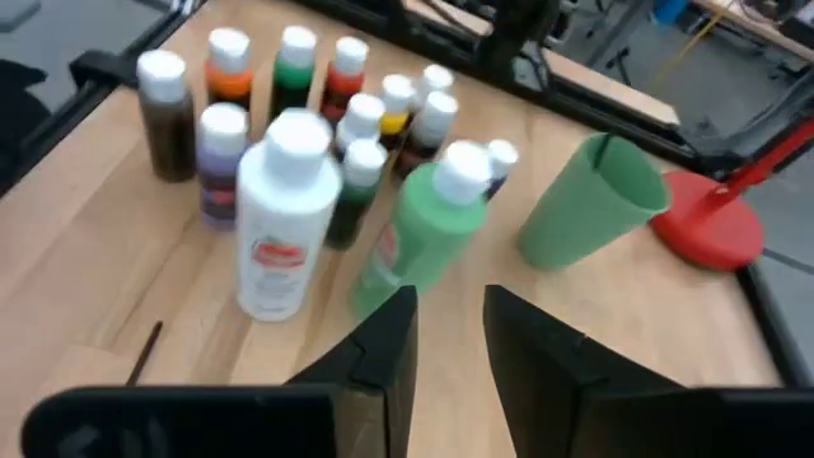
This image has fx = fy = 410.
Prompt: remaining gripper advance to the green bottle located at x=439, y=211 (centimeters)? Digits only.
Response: 11.0

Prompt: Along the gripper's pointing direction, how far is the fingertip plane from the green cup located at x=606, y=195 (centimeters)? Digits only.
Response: 20.4

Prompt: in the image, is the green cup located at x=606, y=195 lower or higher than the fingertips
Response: higher

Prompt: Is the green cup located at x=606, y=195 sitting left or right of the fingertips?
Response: right

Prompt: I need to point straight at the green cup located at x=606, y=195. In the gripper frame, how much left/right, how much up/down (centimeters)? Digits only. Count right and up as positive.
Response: (13.8, -2.7)

